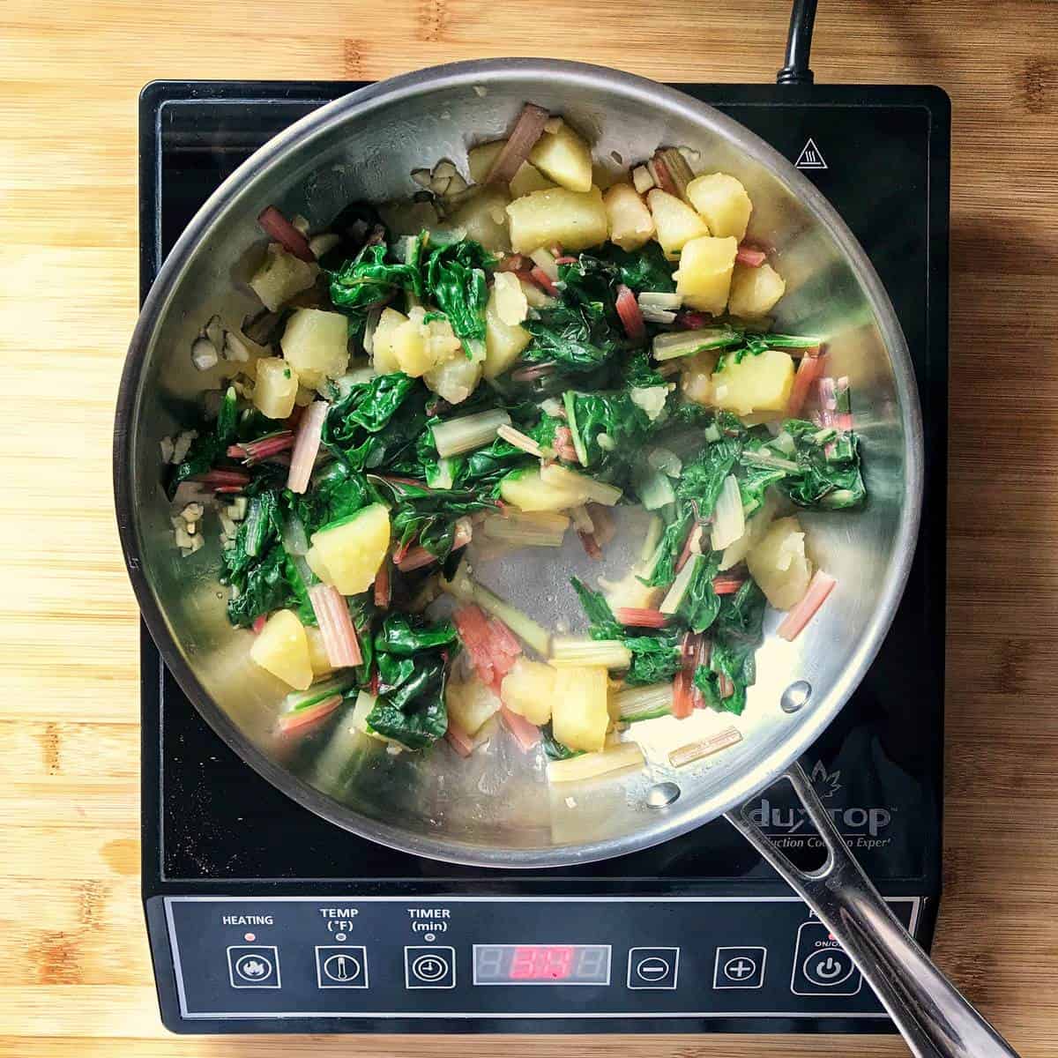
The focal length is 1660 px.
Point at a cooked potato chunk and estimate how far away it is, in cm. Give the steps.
Location: (557, 220)
Opposite edges: (511, 224), (605, 216)
Apparent size = √((605 - 511)² + (224 - 216)²) = 94 px
Actual size ≈ 3.2 cm
Depth = focal length · actual size / apparent size = 1660 · 3.2 / 94 = 56.5 cm
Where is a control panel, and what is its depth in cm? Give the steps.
Location: (511, 959)
Opposite edges: (173, 954), (913, 927)
Apparent size = √((913 - 173)² + (954 - 927)²) = 740 px
Actual size ≈ 26.9 cm
Depth = focal length · actual size / apparent size = 1660 · 26.9 / 740 = 60.3 cm
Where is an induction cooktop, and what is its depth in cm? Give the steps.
Location: (603, 920)
Opposite edges: (400, 1027), (914, 88)
Apparent size = √((914 - 400)² + (1027 - 88)²) = 1070 px
Actual size ≈ 38.2 cm
Depth = focal length · actual size / apparent size = 1660 · 38.2 / 1070 = 59.3 cm
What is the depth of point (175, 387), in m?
0.553
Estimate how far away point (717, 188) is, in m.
0.550
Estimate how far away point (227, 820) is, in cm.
58.9
